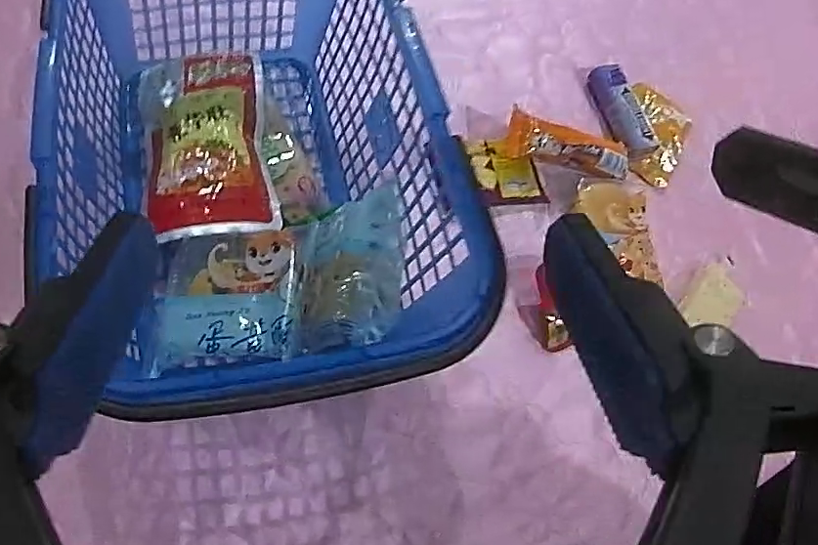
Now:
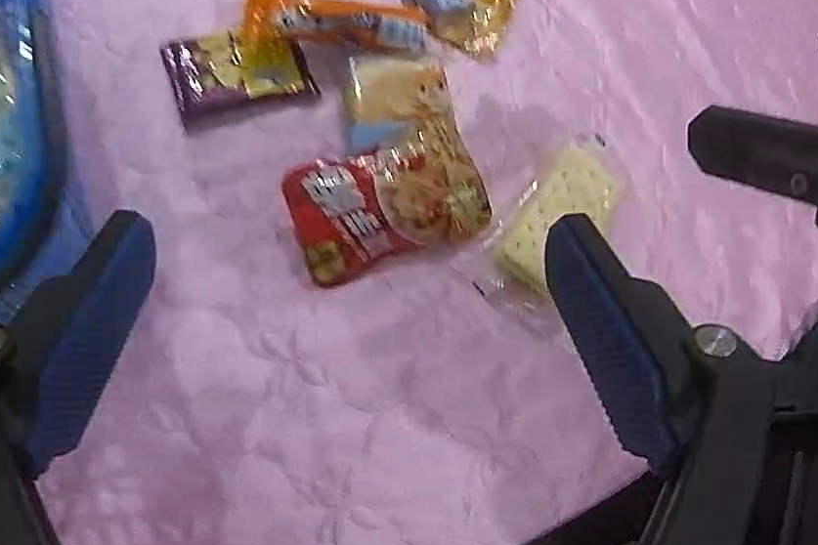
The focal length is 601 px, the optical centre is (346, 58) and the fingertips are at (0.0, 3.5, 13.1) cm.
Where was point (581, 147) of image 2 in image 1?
[718, 265]
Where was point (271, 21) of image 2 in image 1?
[528, 142]
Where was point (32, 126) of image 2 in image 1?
[480, 242]
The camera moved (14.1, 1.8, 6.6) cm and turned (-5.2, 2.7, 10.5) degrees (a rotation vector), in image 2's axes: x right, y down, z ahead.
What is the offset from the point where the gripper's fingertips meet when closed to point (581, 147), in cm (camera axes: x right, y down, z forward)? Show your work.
Same point in image 1: (718, 265)
Lens distortion: too large to triangulate
Depth ≈ 29.9 cm
Right of the camera ≈ 12.4 cm
Down from the camera ≈ 4.7 cm
From the fingertips = (right, down, depth) - fingertips = (12.4, 4.7, 29.9) - (0.0, 3.5, 13.1) = (12.4, 1.2, 16.8) cm
Between the fingers? no
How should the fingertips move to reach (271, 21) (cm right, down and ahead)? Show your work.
Same point in image 1: (528, 142)
Lens distortion: small
With the camera's turn undone = (528, 142) rotated by (5.2, -2.7, -10.5) degrees = (504, 55)
Shift in x = 504 - 271 = 233 px
Pixels from centre = 504 - 346 = 158 px
Depth = (focal length · move right - pixels from centre · move ahead) / shift = (601 · 14.1 - 158 · 6.6) / 233 = (8474.1 - 1042.8) / 233 = 7431.3 / 233 = 31.9 cm
Right of the camera = (x - centre x) · depth / focal length = (271 - 346) · 31.9 / 601 = -4.0 cm
Down from the camera = (y - centre y) · depth / focal length = (21 - 58) · 31.9 / 601 = -2.0 cm
From the fingertips = (right, down, depth) - fingertips = (-4.0, -2.0, 31.9) - (0.0, 3.5, 13.1) = (-4.0, -5.5, 18.8) cm
Between the fingers? no
